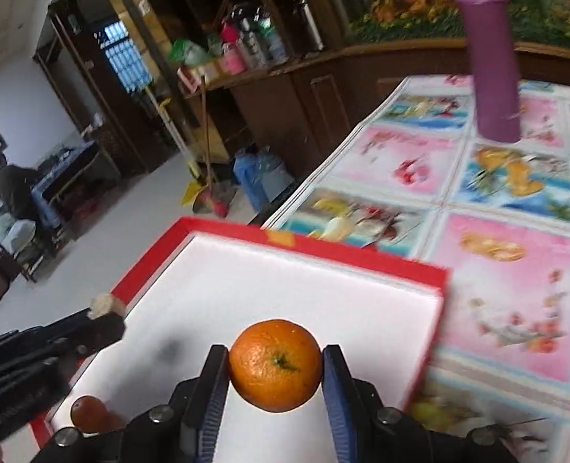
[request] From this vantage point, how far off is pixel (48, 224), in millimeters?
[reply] About 2740 millimeters.
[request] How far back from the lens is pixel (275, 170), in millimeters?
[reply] The camera is 1600 millimeters from pixel (275, 170).
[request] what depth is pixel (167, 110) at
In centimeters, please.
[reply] About 207.7 centimeters from the camera.
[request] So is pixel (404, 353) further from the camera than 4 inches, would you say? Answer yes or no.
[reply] Yes
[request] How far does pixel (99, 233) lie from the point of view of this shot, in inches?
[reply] 106.7 inches or so.
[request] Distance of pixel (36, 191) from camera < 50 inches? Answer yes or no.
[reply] No
